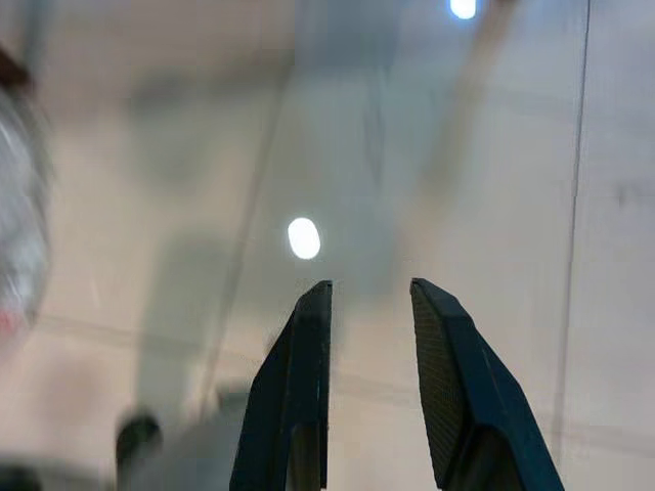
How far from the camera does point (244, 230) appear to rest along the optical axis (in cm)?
68.4

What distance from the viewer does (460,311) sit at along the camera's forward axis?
87mm

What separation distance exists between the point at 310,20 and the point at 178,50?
11.24 inches

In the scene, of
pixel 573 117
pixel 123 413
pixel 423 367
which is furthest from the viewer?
pixel 573 117

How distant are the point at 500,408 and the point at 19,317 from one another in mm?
773

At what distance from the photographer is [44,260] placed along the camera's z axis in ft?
2.184

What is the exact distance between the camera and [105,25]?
86.6 cm

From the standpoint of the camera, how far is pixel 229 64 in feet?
2.735

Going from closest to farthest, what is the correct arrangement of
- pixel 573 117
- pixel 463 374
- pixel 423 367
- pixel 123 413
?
pixel 463 374 < pixel 423 367 < pixel 123 413 < pixel 573 117

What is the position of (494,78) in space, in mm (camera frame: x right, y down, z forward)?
(329, -324, 801)

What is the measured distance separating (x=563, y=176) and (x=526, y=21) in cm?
34.8

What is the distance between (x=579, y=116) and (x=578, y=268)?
11.79 inches

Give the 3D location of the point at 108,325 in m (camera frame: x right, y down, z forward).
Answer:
(-0.348, 0.134, 0.638)

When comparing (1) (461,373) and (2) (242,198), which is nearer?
(1) (461,373)

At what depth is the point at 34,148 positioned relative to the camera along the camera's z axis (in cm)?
71.2

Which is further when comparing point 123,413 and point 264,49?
point 264,49

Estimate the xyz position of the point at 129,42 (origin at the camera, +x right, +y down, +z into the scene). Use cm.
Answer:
(-42.6, -42.5, 85.9)

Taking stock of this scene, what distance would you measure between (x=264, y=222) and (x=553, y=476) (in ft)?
2.113

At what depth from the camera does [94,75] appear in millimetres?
838

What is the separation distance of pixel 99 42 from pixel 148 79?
14.6 centimetres

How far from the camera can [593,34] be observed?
800 millimetres

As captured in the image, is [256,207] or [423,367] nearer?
[423,367]

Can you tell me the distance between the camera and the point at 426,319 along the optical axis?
0.312 feet
